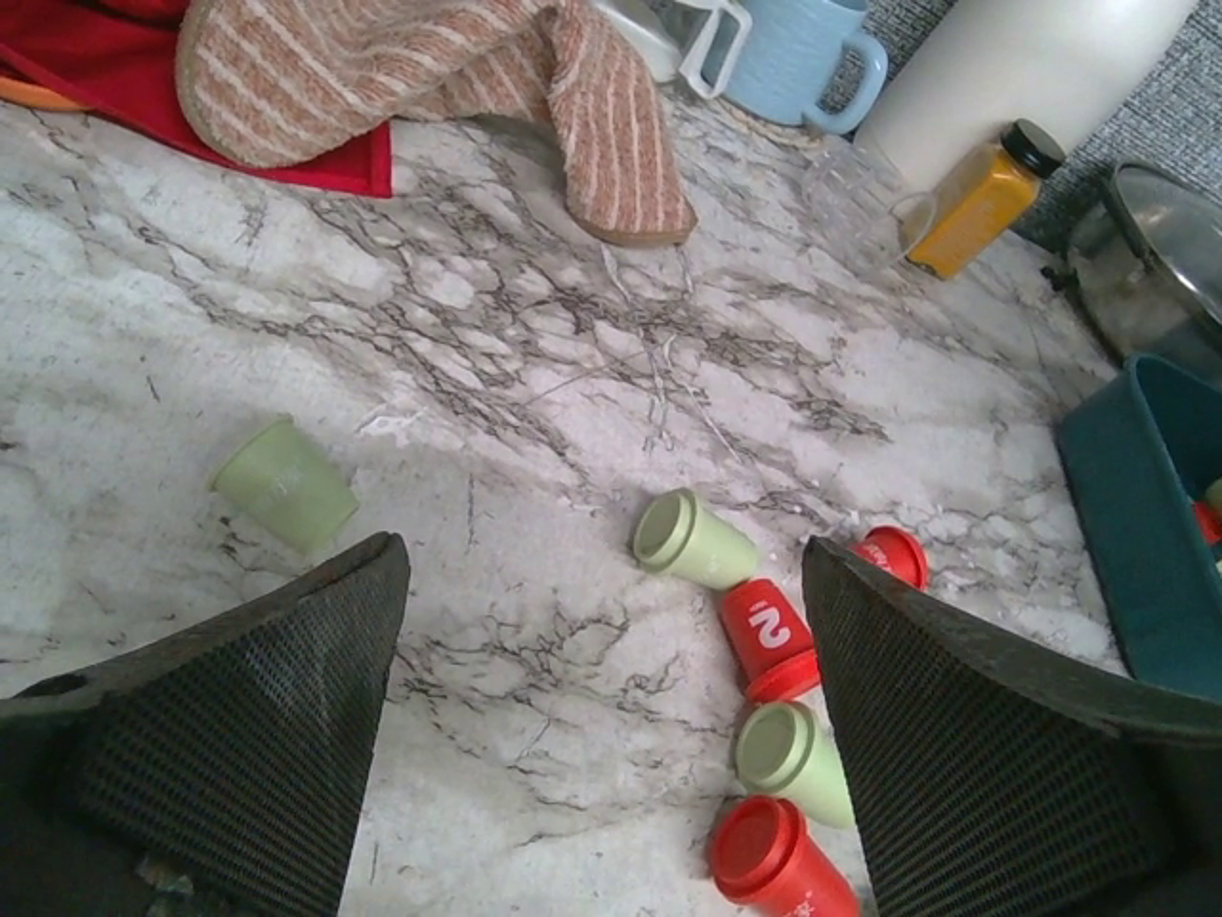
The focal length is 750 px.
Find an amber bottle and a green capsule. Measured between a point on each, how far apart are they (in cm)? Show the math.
Amber bottle: at (974, 197), depth ≈ 49.4 cm
Green capsule: at (289, 484), depth ≈ 22.8 cm
Gap across the image ≈ 38.7 cm
Depth gap = 49.4 - 22.8 = 26.6 cm
Total distance = √(gap across the image² + depth gap²) = √(38.7² + 26.6²) = 47.0 cm
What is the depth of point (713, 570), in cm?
29.0
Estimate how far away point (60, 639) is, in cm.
20.4
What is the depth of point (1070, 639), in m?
0.397
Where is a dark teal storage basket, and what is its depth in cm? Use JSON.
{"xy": [1127, 518], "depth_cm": 42.5}
